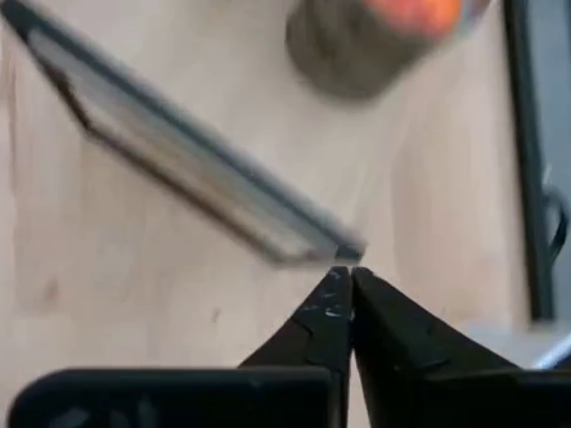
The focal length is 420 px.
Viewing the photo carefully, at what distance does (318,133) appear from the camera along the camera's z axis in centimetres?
25.1

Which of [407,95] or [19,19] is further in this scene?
[407,95]

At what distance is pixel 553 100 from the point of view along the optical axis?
157.3 cm

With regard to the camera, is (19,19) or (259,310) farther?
(259,310)

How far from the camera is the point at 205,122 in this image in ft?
0.78

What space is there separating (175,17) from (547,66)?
179.6cm

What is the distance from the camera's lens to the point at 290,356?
6.2 centimetres

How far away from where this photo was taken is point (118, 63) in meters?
0.23

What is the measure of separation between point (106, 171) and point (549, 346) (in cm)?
38.1

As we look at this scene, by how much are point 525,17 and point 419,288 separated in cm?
34.7

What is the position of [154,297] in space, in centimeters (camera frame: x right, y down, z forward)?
(-11.1, 7.2, 36.2)

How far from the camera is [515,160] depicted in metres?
0.46

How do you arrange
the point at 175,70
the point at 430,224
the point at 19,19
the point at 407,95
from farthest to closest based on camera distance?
the point at 430,224 → the point at 407,95 → the point at 175,70 → the point at 19,19

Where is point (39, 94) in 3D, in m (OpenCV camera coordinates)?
(-0.206, -0.100, 0.359)

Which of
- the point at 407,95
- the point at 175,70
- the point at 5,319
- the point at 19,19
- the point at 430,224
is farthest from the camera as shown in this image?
the point at 430,224

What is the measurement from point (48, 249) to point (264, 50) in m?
0.24

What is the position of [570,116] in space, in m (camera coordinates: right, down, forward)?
(1.137, -0.390, 1.590)

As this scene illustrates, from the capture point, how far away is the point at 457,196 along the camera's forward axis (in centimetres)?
44.1

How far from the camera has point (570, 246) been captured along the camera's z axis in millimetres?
1520

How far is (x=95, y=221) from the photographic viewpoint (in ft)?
1.18

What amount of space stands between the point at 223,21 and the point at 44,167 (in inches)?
8.22

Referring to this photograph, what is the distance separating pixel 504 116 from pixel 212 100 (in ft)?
1.24

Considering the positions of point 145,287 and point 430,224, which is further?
point 430,224
